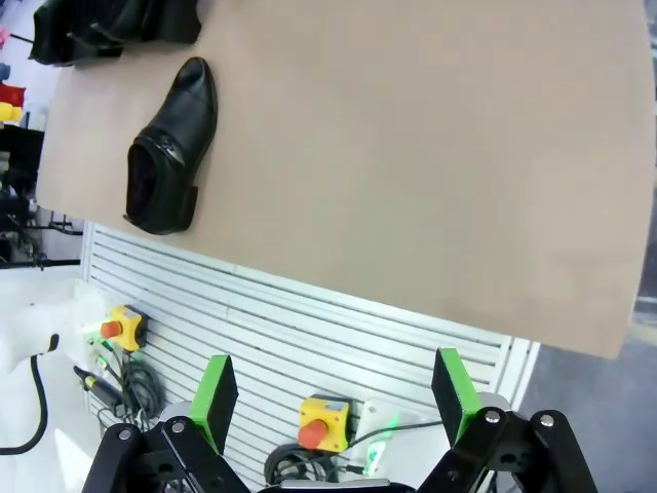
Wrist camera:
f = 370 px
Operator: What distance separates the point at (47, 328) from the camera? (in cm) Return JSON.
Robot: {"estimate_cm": 65.1}
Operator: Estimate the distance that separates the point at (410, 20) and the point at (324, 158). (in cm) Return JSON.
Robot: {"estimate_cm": 21.6}
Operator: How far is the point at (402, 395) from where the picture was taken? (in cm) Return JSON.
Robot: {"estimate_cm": 56.3}
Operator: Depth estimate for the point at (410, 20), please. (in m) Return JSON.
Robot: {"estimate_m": 0.404}
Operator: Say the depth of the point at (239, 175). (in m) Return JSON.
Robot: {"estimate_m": 0.501}
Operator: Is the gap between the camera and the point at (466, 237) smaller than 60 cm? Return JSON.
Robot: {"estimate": true}
